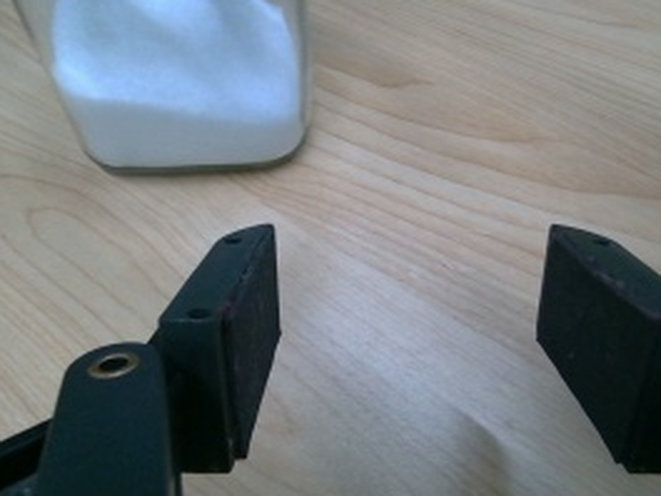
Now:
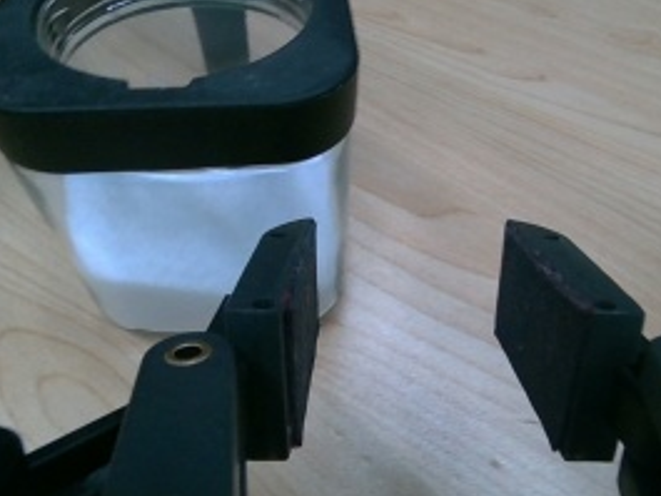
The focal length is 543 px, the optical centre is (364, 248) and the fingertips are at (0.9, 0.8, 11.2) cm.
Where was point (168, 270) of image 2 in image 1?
[145, 89]
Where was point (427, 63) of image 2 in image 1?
out of view
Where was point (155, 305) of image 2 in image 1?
[135, 130]
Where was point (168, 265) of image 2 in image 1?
[145, 85]
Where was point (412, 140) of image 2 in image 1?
[376, 30]
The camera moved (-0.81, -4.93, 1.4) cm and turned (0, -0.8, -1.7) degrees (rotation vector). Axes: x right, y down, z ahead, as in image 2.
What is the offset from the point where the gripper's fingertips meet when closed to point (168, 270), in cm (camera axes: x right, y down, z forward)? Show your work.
Match in image 1: (145, 89)
Lens distortion: small
With the camera's turn undone = (145, 89) rotated by (0, 0.8, 1.7) degrees = (159, 84)
Shift in y = 84 - 270 = -186 px
Pixels from centre = 84 - 248 = -164 px
Depth = (focal length · move down - pixels from centre · move ahead) / shift = (543 · (-4.93) - (-164) · 1.4) / (-186) = (-2676.99 - (-229.6)) / (-186) = -2447.39 / (-186) = 13.2 cm
Right of the camera = (x - centre x) · depth / focal length = (168 - 364) · 13.2 / 543 = -4.8 cm
Down from the camera = (y - centre y) · depth / focal length = (270 - 248) · 13.2 / 543 = 0.5 cm
From the fingertips = (right, down, depth) - fingertips = (-4.8, 0.5, 13.2) - (0.9, 0.8, 11.2) = (-5.7, -0.3, 2.0) cm
If I closed now, would that point be between the fingertips? no
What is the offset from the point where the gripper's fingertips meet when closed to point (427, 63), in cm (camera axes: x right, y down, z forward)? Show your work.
Match in image 1: out of view, so can't triangulate
Depth by eye ≈ 25.0 cm
Right of the camera = (x - centre x) · depth / focal length = (427 - 364) · 25.0 / 543 = 2.9 cm
Down from the camera = (y - centre y) · depth / focal length = (63 - 248) · 25.0 / 543 = -8.5 cm
From the fingertips = (right, down, depth) - fingertips = (2.9, -8.5, 25.0) - (0.9, 0.8, 11.2) = (2.0, -9.3, 13.8) cm
If I closed now, would that point be between the fingertips? no
